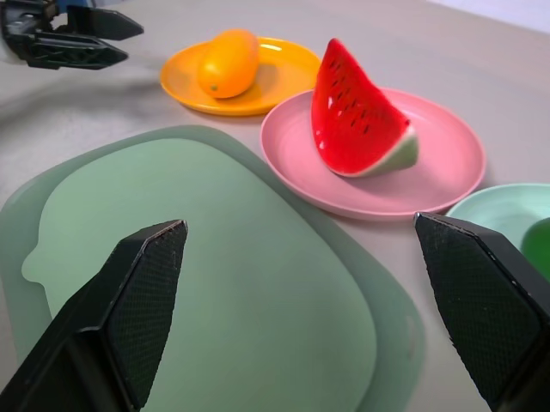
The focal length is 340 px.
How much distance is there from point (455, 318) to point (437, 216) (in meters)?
0.03

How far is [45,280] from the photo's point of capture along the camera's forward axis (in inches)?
9.04

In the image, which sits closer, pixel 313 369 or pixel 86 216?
pixel 313 369

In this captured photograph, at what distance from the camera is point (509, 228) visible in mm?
243

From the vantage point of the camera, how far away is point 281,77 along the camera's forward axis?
1.381 ft

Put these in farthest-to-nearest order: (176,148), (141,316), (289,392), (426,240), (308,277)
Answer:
(176,148)
(308,277)
(289,392)
(426,240)
(141,316)

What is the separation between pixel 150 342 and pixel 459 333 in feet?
0.23

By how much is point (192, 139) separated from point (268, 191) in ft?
0.35

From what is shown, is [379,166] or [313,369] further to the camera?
[379,166]

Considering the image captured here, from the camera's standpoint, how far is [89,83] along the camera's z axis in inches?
16.99

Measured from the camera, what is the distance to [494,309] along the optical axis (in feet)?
0.22

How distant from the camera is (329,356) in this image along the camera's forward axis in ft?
0.62

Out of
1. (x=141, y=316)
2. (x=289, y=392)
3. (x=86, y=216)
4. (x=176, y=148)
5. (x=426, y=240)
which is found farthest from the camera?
(x=176, y=148)

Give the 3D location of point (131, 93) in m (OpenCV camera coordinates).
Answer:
(-0.169, -0.136, 0.411)

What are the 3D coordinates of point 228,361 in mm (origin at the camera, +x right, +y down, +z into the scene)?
(-23, 87, 188)

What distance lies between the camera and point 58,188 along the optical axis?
0.29 m

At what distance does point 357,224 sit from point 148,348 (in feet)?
0.69

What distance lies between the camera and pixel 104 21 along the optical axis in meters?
0.36

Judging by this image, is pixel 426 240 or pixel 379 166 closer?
pixel 426 240

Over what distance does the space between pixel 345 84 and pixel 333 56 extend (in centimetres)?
4.0

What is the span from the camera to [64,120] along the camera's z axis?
374 mm

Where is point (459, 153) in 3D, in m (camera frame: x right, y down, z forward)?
(0.169, -0.047, 0.300)

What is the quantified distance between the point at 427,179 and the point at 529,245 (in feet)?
0.29
